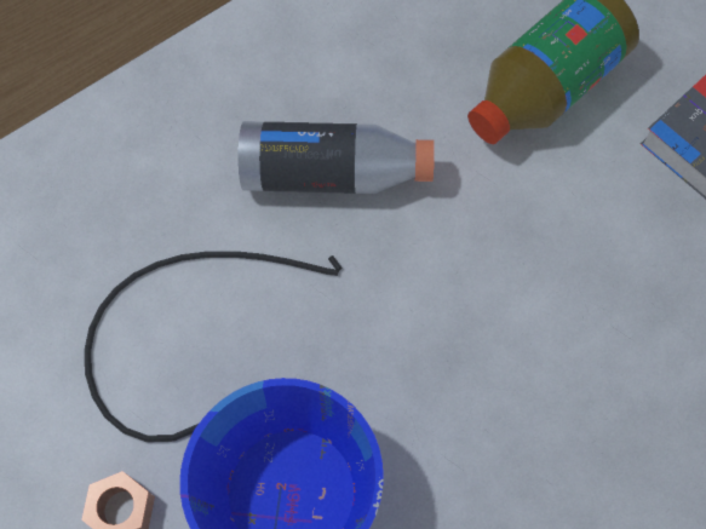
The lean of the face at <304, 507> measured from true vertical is 90°.
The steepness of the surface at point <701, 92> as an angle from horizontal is 0°.
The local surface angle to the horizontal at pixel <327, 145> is 8°.
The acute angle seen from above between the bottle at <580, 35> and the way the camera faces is 51°.
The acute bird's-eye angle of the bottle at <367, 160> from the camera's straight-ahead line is 83°.
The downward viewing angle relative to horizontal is 68°.
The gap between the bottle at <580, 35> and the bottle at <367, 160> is 3.1 centimetres.
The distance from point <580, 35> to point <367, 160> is 17.8 centimetres.
